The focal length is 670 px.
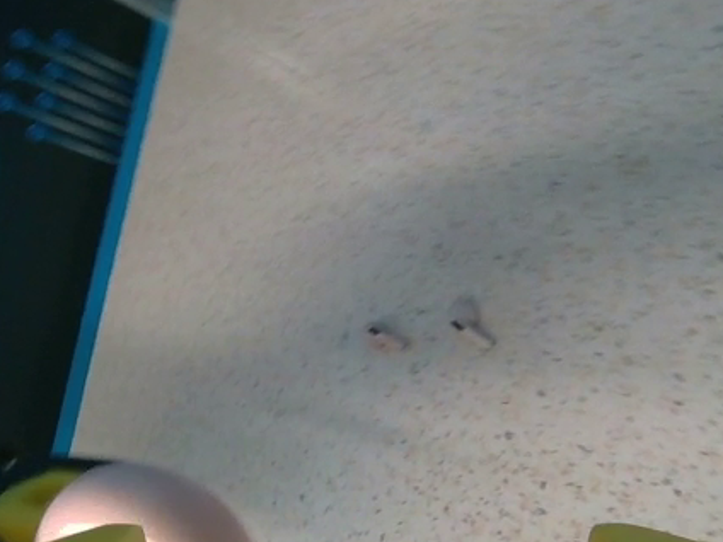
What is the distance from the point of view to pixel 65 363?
29.88 inches

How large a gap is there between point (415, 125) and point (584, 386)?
0.204 metres

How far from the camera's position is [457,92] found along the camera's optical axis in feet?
1.344

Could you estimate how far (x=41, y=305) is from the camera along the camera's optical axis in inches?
29.28

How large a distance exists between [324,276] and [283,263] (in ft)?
0.170

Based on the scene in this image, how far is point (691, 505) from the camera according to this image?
254 mm

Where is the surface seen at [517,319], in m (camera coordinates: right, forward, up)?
(0.078, 0.335, -0.025)

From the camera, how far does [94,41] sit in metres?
0.793

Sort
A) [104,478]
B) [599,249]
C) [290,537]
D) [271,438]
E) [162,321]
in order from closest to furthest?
1. [104,478]
2. [599,249]
3. [290,537]
4. [271,438]
5. [162,321]

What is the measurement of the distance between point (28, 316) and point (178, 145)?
26.2 centimetres

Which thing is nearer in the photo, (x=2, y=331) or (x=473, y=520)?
(x=473, y=520)

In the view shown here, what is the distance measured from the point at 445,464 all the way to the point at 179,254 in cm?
36.4

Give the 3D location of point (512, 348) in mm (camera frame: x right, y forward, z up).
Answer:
(75, 332, -39)

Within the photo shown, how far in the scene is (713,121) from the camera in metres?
0.291

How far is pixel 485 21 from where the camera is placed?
0.409 metres

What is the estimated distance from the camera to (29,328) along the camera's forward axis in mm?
735

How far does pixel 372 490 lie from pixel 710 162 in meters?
0.238

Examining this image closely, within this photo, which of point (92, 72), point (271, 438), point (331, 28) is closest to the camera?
point (271, 438)

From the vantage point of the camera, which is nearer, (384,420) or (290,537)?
(384,420)

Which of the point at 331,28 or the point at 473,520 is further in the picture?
the point at 331,28

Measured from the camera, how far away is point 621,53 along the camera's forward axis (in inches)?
13.13

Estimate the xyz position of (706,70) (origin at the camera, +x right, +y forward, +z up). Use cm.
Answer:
(15.3, 29.9, 8.8)

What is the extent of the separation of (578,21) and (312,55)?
240mm
